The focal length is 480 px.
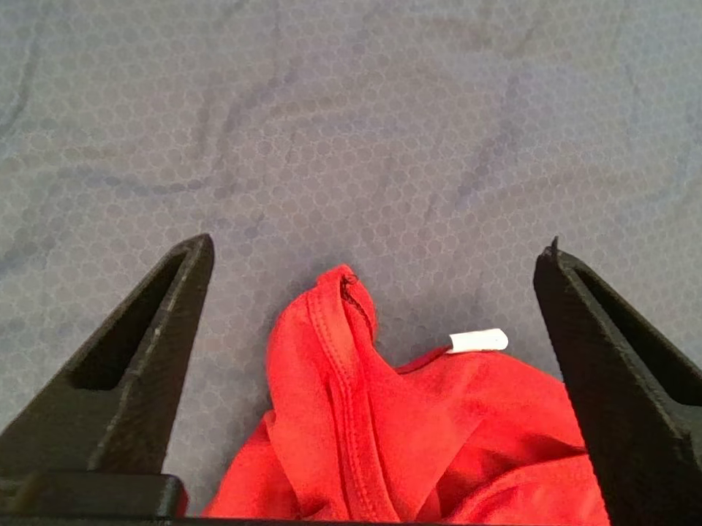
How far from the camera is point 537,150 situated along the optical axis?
0.856ft

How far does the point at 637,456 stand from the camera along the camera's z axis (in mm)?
80

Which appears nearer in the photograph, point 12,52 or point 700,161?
point 12,52

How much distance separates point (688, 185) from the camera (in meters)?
0.282

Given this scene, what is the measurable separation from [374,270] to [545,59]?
155 mm

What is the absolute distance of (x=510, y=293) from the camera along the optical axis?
25.1cm

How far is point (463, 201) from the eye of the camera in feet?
0.818

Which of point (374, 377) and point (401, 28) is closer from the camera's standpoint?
point (374, 377)

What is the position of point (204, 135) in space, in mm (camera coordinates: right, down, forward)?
(-70, -61, 226)

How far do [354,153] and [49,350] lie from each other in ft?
0.548

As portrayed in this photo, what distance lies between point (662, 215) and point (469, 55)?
5.66 inches

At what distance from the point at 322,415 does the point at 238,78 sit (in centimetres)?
16.3

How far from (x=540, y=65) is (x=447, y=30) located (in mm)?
57

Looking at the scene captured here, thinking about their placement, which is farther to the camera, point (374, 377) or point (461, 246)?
point (461, 246)

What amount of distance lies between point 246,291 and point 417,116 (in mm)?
125

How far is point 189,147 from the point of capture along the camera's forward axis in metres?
0.224

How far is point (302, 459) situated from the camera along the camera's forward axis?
0.186 meters

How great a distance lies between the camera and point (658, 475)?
0.074 meters

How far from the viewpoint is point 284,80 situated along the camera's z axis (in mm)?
236

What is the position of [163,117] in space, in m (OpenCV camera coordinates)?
(-0.089, -0.069, 0.222)

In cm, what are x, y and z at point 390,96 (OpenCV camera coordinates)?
(2.0, -8.6, 24.6)
